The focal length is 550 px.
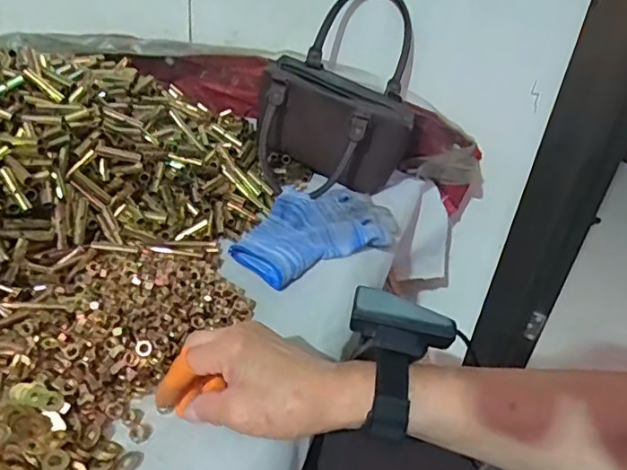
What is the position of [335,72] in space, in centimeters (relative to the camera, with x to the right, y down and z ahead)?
(2.9, -21.1, 71.5)

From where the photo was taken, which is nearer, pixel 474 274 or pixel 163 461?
pixel 163 461

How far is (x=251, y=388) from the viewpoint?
0.352 metres

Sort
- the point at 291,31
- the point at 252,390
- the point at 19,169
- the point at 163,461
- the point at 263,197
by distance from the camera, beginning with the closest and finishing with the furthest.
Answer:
the point at 252,390 → the point at 163,461 → the point at 19,169 → the point at 263,197 → the point at 291,31

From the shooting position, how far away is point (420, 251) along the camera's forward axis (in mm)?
762

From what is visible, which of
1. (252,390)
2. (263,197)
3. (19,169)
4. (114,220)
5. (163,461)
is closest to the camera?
(252,390)

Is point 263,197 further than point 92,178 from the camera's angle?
Yes

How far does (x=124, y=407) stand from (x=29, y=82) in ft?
1.108

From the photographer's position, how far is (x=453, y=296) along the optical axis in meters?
0.864

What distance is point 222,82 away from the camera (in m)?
0.797

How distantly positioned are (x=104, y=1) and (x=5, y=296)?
21.42 inches

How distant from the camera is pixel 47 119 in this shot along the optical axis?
1.711ft

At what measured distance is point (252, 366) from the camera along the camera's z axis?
0.352 metres

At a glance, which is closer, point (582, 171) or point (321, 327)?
point (321, 327)

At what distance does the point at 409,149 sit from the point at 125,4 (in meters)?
0.471

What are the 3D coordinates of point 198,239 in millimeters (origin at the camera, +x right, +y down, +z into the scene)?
(-120, 5, 576)

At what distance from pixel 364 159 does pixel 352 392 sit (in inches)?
14.72

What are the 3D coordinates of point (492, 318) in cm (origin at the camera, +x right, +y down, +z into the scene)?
(28.7, 13.5, 88.6)

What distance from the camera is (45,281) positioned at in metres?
0.490

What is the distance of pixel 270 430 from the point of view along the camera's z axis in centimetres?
35.0

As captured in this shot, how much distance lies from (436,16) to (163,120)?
35.9cm

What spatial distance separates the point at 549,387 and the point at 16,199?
0.447 m

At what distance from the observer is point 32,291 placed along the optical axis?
48.7 cm
